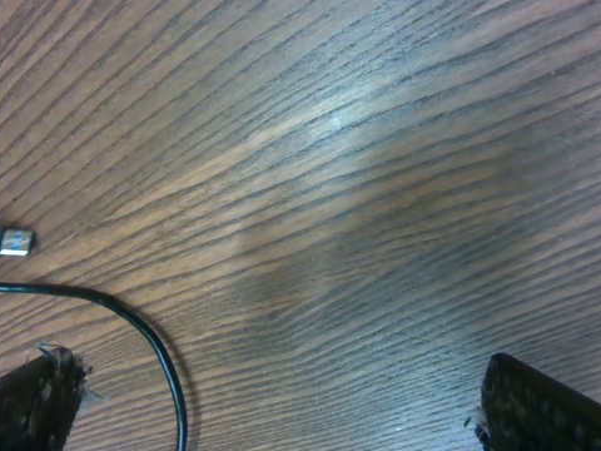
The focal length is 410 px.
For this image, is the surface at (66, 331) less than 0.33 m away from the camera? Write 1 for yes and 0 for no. 1
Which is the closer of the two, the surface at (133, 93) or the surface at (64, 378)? the surface at (64, 378)
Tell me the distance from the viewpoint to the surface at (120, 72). 0.178 m
